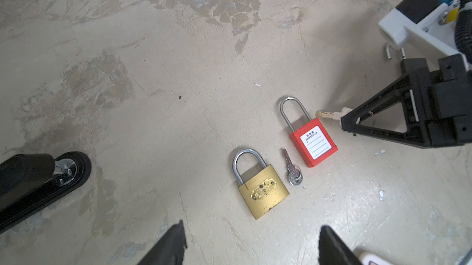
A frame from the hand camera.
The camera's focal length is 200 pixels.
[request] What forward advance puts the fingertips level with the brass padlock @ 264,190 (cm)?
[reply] 11 centimetres
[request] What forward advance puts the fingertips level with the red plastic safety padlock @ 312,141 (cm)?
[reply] 15 centimetres
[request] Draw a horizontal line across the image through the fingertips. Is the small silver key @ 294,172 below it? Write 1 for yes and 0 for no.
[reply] 0
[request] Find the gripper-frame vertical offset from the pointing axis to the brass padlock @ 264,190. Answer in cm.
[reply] down by 8 centimetres
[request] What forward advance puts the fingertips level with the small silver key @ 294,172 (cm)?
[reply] 14 centimetres
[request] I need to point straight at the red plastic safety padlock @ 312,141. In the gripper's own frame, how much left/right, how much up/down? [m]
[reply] right by 0.08 metres; down by 0.04 metres
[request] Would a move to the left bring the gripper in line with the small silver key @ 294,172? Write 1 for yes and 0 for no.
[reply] 0
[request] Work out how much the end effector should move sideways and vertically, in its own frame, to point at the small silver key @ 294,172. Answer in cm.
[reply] right by 6 centimetres; down by 8 centimetres
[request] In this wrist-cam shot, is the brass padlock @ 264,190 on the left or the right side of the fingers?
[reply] right
